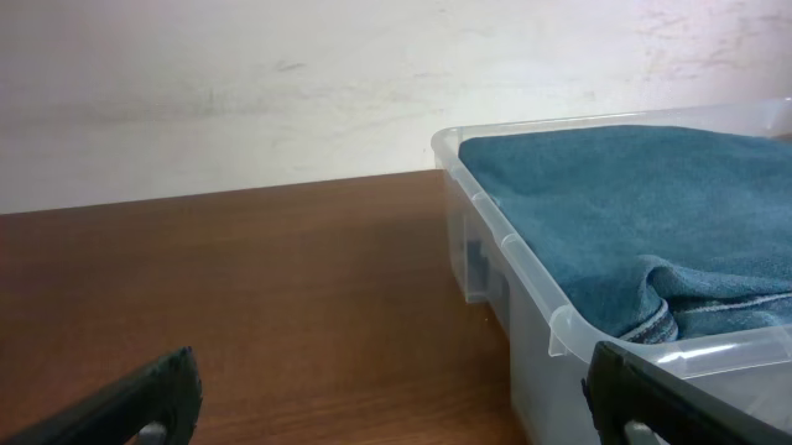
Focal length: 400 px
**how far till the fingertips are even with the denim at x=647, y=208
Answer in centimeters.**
The along-axis distance from the fingertips to the denim at x=647, y=208 works out to 17.5 cm.

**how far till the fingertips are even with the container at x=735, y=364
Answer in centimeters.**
The along-axis distance from the fingertips to the container at x=735, y=364 works out to 3.4 cm.

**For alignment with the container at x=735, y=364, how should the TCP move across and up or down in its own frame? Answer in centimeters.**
In the gripper's frame, pointing the fingers straight at the container at x=735, y=364 calls for a shift of 12.0 cm right and 3.4 cm down.

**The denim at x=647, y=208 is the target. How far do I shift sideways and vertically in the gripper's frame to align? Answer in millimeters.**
The sideways and vertical offset from the gripper's axis to the denim at x=647, y=208 is 168 mm right and 36 mm down.

